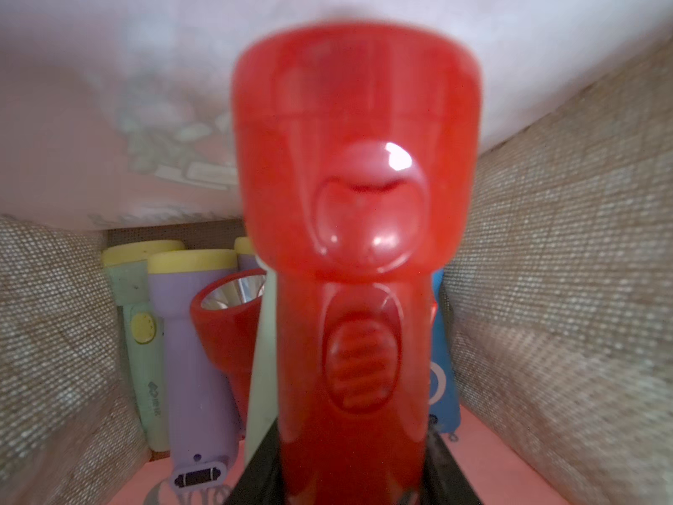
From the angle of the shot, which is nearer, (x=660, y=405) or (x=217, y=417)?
(x=660, y=405)

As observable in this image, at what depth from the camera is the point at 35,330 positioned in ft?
0.39

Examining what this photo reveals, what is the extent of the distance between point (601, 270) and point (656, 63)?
0.166 ft

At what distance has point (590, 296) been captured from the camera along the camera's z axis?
0.278 ft

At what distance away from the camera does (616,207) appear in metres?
0.08

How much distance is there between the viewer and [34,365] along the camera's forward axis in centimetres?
11.7

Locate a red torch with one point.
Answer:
[355,261]

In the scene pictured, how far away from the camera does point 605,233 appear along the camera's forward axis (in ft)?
0.27

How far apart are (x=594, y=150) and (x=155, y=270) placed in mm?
192

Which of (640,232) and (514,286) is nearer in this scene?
(640,232)

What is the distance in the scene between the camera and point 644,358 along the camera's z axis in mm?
73

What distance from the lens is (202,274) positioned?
0.516ft

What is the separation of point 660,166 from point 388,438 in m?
0.09

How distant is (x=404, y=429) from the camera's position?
0.202 ft

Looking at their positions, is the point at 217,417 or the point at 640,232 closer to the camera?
the point at 640,232

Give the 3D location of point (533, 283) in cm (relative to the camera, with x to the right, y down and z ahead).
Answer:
(7.6, 1.1, 10.6)

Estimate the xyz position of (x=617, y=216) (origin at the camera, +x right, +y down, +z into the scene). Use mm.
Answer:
(82, -10, 78)

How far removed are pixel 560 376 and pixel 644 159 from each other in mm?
71
